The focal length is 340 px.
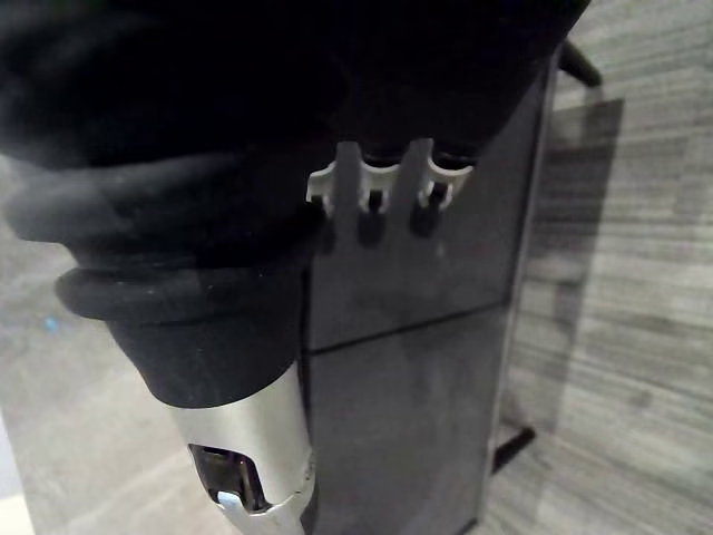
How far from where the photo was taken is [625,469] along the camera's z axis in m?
0.538

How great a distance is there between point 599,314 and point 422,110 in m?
0.600

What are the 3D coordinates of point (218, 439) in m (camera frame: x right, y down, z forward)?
(-0.028, 0.034, 0.071)

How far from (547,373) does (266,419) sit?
2.232ft

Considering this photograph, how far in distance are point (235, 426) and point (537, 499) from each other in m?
0.833

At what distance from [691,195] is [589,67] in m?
0.221

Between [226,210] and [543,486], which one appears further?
[543,486]

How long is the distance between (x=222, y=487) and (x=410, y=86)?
10.2 centimetres

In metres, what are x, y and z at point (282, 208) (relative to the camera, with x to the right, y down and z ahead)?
(-0.012, -0.013, 0.061)

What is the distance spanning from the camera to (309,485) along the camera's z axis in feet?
0.302

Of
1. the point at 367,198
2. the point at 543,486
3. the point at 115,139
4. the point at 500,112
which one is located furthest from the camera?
the point at 543,486

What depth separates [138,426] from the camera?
0.217 meters

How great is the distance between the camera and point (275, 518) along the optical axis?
8.4 cm

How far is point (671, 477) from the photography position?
48.8 centimetres

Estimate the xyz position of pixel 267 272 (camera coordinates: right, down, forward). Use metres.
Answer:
(-0.015, -0.001, 0.062)

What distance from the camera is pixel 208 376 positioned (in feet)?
0.211

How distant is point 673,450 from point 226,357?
2.291ft

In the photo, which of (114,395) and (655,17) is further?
(655,17)

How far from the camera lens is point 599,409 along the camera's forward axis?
556 millimetres

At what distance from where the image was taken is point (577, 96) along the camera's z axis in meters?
0.515

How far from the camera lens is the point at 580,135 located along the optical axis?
20.47 inches

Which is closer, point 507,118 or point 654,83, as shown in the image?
point 507,118

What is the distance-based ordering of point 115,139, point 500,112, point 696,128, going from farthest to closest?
point 696,128 > point 500,112 > point 115,139
